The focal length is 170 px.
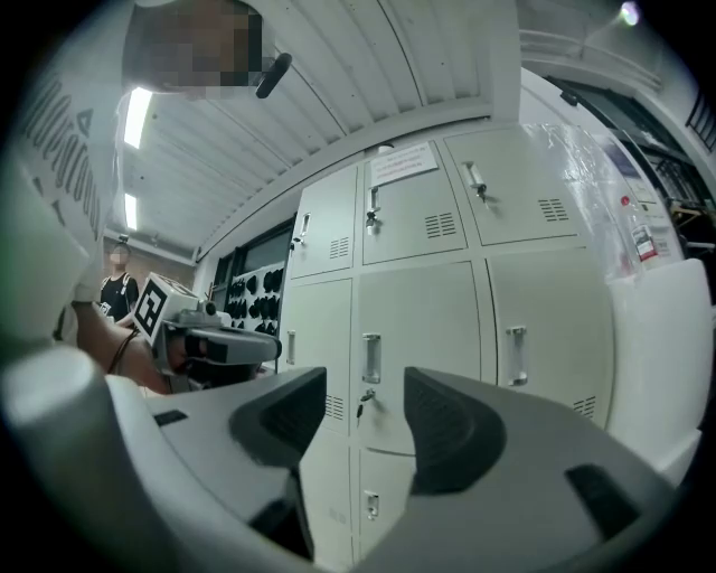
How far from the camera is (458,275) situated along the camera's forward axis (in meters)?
0.33

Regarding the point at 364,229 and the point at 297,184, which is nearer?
the point at 364,229

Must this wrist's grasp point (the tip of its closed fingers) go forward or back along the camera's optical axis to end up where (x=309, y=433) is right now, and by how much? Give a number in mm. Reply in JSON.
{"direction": "back", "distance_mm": 37}

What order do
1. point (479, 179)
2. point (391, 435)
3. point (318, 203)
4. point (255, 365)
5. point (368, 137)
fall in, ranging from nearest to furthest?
1. point (255, 365)
2. point (391, 435)
3. point (479, 179)
4. point (318, 203)
5. point (368, 137)

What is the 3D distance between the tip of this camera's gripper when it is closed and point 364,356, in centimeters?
28.6

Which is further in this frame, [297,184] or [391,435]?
[297,184]

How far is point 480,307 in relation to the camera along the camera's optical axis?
29.5cm

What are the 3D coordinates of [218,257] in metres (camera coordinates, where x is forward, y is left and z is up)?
(3.047, 3.215, 0.580)

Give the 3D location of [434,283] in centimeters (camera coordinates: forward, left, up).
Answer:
(34.8, -15.3, 0.1)

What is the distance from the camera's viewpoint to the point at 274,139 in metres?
1.23

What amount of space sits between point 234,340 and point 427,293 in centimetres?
34.2

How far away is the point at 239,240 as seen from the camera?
248.7 centimetres

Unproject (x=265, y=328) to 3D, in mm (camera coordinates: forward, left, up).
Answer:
(1768, 1139, -516)

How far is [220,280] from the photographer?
114.40 inches

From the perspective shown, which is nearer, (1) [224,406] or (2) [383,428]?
(1) [224,406]

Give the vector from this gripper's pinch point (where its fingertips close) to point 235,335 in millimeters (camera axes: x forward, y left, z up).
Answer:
(52, 137, -4)

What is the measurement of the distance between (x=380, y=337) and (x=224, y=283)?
3.45 metres

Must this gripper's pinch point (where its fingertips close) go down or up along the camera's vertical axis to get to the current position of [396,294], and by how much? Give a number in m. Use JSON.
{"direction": "up", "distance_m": 0.028}

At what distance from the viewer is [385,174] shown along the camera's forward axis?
0.49m

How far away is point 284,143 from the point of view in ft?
4.27

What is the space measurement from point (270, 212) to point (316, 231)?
5.966 feet

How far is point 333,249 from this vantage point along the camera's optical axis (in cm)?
51.3

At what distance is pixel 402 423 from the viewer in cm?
29.4

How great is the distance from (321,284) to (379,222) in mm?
250

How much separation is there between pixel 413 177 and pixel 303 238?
16.92 inches

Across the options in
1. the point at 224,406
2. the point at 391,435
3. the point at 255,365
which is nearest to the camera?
the point at 224,406

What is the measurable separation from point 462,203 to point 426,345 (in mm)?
347
